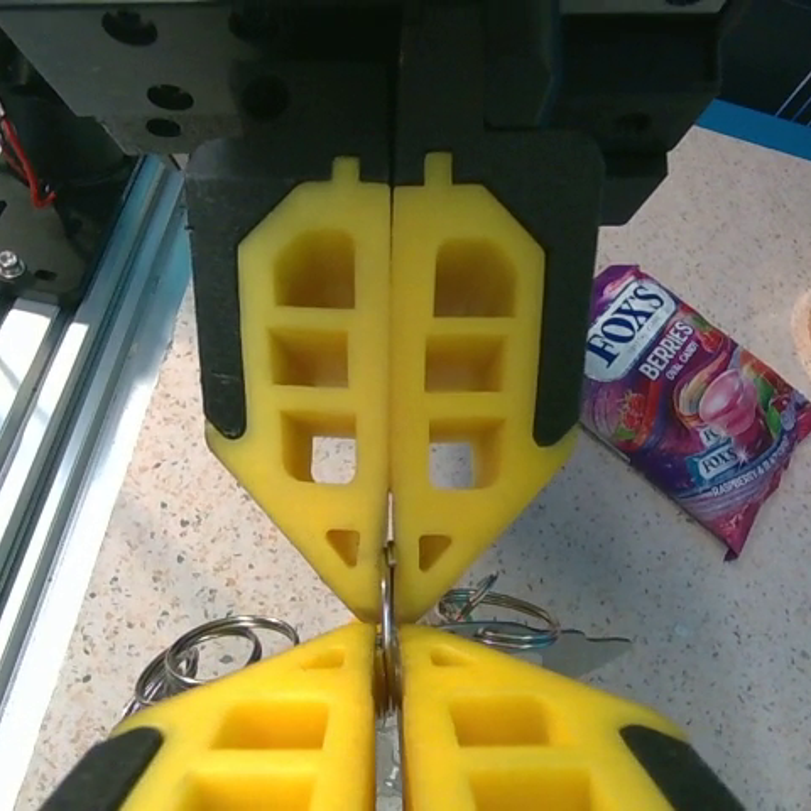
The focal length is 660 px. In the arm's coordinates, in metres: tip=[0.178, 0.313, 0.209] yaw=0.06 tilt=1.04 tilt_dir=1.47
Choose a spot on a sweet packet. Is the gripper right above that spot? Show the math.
Sweet packet: at (693, 402)
Where the gripper would land: (254, 762)
Error right in the image ≈ 0.223 m
Error up in the image ≈ 0.178 m
Image right, in the arm's axes = (cos(yaw), sin(yaw)) = (cos(0.06), sin(0.06)) = (0.998, 0.060)
Image up, in the arm's axes = (-sin(yaw), cos(yaw)) = (-0.060, 0.998)
Move = error right × image right + error up × image up = 0.223 × (0.998, 0.060) + 0.178 × (-0.060, 0.998) = (0.212, 0.191) m
New position = tip + move = (0.178, 0.313) + (0.212, 0.191) = (0.390, 0.504) m
Distance to move = √(0.212² + 0.191²) = 0.285 m
Lined up (within 0.02 m)? 0.285 ≥ 0.02, so no
